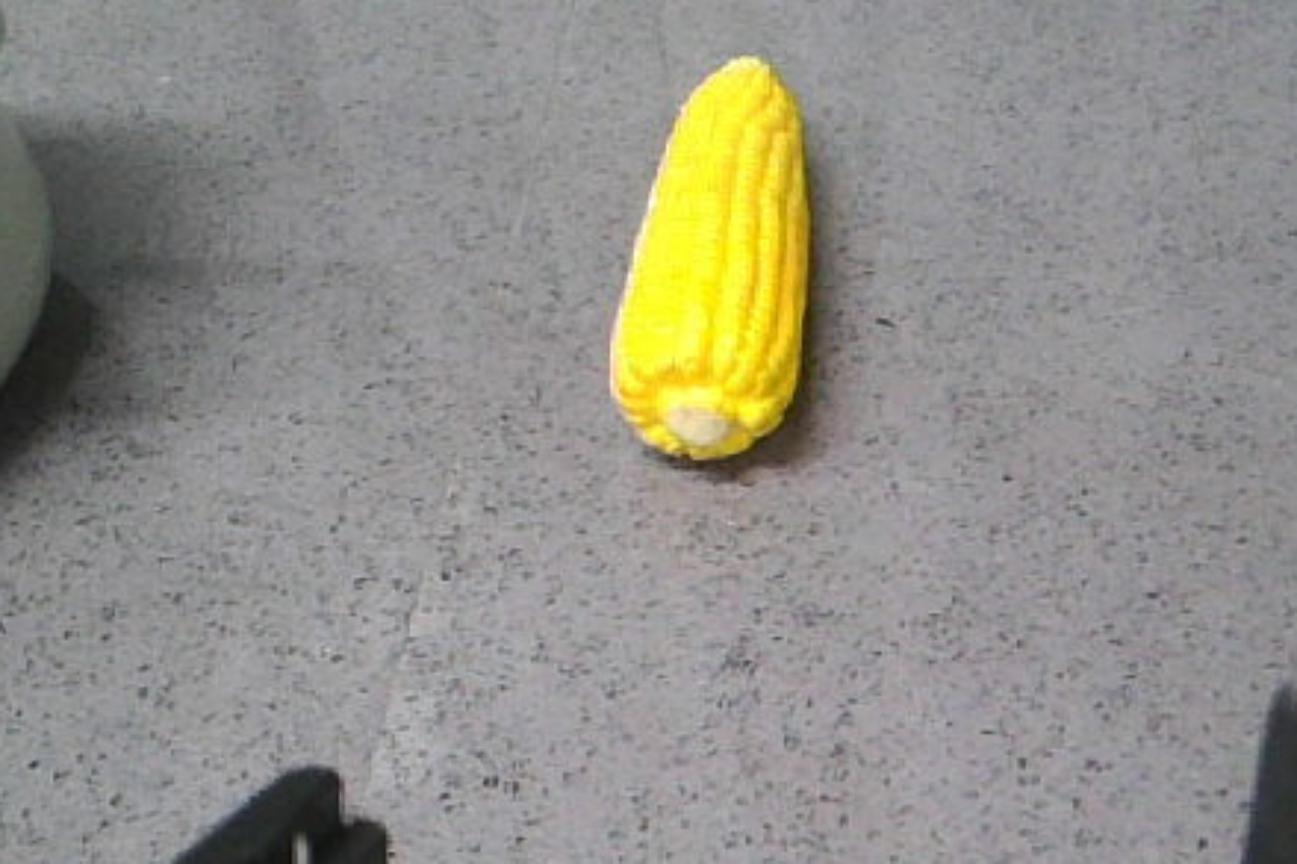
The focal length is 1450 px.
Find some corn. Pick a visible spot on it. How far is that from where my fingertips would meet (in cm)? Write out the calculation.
Where the fingertips would meet: pixel (814, 862), depth: about 11.7 cm
Corn: pixel (705, 343), depth: about 37.6 cm
Forward = object depth - fingertip depth = 37.6 - 11.7 = 25.9 cm
Right of the fingertips: about -2.2 cm
Down from the fingertips: about -6.3 cm
Distance = sqrt(forward^2 + right^2 + down^2) = sqrt(25.9^2 + (-2.2)^2 + (-6.3)^2) = 26.7 cm
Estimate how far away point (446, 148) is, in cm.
52.8
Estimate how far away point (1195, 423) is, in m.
0.41
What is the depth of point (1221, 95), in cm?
52.3
